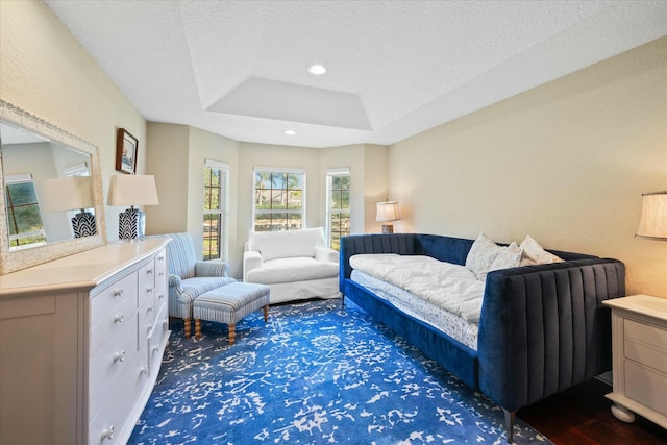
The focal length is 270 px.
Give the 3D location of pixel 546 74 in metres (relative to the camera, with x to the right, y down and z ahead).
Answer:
(1.79, -1.24, 2.29)

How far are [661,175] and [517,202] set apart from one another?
0.98 m

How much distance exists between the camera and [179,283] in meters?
2.63

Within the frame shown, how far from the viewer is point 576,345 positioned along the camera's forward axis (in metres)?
1.60

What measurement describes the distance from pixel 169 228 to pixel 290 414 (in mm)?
2903

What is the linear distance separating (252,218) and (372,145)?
2.43 metres

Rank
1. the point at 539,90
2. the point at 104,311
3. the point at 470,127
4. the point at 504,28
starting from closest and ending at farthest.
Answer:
the point at 104,311 → the point at 504,28 → the point at 539,90 → the point at 470,127

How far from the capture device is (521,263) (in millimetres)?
2215

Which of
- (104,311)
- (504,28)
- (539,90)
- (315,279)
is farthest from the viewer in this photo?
(315,279)

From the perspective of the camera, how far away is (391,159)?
15.5 feet

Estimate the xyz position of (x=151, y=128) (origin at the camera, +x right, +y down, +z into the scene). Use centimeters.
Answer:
(-233, -120, 350)

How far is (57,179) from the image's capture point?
1517mm

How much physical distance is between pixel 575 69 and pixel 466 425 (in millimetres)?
2752

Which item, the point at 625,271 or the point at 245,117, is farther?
the point at 245,117

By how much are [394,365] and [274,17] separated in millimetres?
2812

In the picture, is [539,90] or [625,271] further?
[539,90]

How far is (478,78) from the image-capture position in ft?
7.90

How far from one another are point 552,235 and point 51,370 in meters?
3.28

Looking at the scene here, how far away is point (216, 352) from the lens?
7.80ft

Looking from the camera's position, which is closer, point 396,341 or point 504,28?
point 504,28

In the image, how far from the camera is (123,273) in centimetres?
134

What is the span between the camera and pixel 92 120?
2068 millimetres

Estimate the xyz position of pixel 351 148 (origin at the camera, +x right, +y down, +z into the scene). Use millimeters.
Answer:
(319, -1293, 4766)
